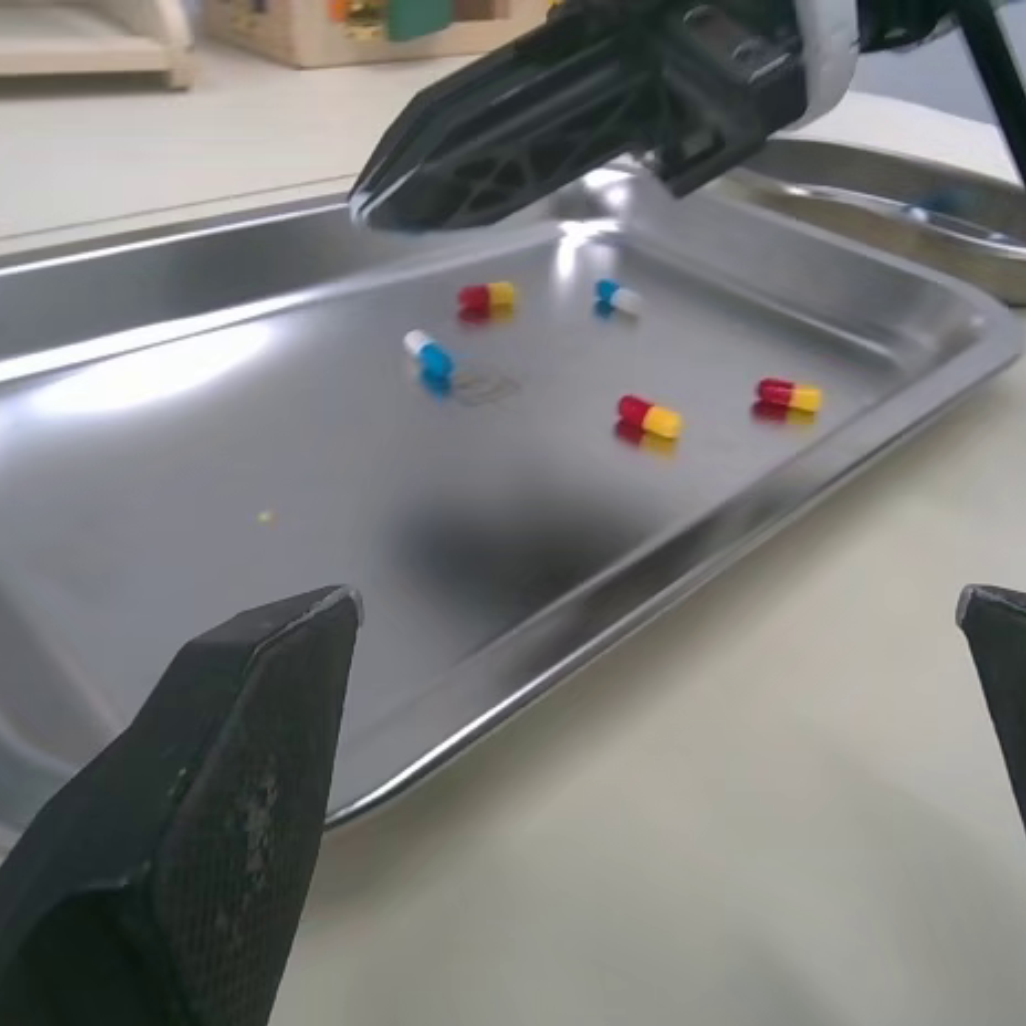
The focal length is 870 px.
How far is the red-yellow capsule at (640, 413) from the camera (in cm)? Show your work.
Actual size ≈ 1.9 cm
Opposite edges: (618, 405), (680, 428)
Size in the image = √((680 - 618)² + (428 - 405)²) = 66 px
Distance from the camera = focal length × actual size / size in the image = 870 × 1.9 / 66 = 25.0 cm
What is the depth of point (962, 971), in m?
0.120
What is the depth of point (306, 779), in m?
0.083
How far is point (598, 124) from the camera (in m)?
0.191
